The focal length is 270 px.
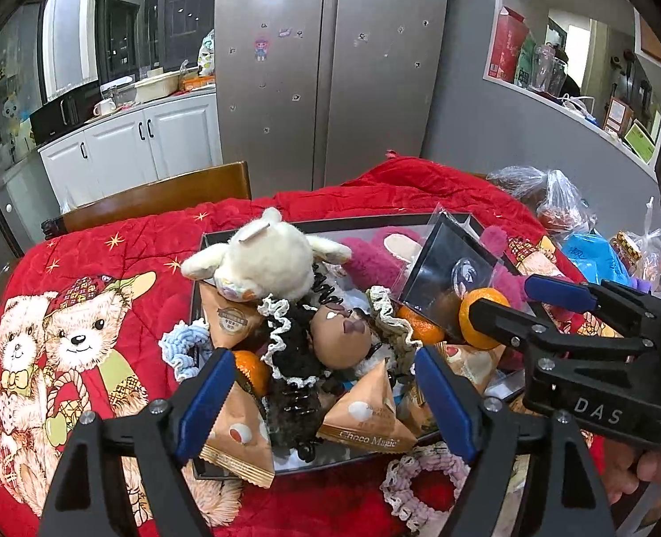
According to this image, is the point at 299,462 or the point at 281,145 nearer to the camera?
the point at 299,462

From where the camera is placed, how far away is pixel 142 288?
0.232 meters

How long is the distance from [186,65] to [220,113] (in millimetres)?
801

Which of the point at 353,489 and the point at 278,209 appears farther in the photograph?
the point at 278,209

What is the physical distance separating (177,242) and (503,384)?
0.365 m

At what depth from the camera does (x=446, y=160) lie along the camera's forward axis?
1.060 meters

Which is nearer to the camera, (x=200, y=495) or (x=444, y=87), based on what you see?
(x=200, y=495)

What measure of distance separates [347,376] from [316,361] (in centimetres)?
2.7

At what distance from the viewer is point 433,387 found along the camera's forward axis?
9.2 centimetres

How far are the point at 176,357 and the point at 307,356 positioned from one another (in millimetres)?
77

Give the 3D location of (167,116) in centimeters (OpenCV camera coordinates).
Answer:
(-85.4, -80.7, 108.4)

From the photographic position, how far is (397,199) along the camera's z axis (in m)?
0.373

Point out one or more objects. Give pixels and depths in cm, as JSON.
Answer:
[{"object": "Choco Magic packet", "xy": [365, 418], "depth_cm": 12.2}]

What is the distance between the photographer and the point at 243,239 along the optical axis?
0.151 meters

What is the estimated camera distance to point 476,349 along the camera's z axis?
15.3 centimetres

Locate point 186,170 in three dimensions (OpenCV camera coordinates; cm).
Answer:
(-82.8, -56.9, 134.2)

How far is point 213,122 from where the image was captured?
3.925ft

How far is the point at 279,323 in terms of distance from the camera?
138 millimetres
